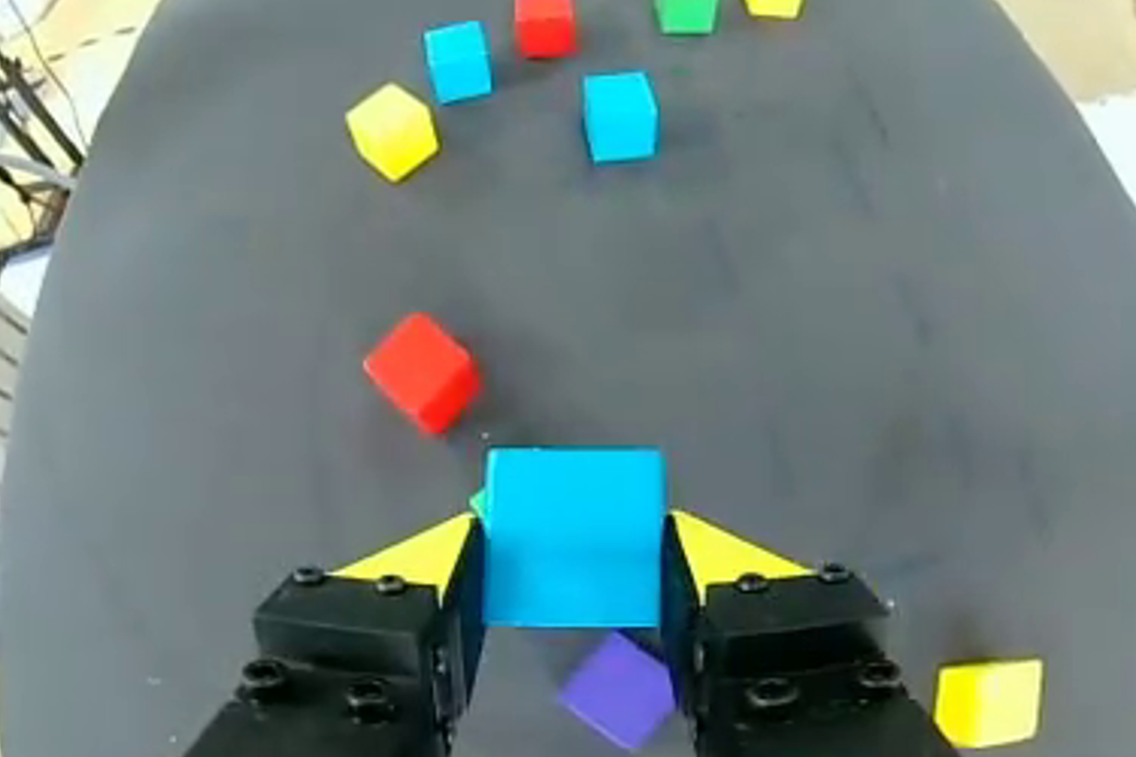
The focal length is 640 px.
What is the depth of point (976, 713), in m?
0.16
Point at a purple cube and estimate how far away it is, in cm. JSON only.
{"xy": [613, 691], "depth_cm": 16.7}
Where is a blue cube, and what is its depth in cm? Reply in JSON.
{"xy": [571, 531], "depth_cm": 9.4}
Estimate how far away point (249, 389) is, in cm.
25.0
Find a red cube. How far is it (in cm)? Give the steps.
Position in the image: (419, 373)
Edges: (396, 407), (457, 339)
Size in the image = √((457 − 396)² + (407 − 339)²) = 91 px
True size ≈ 3.3 cm
Depth = focal length × true size ÷ size in the image = 640 × 3.3 ÷ 91 = 23.2 cm
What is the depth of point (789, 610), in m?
0.07
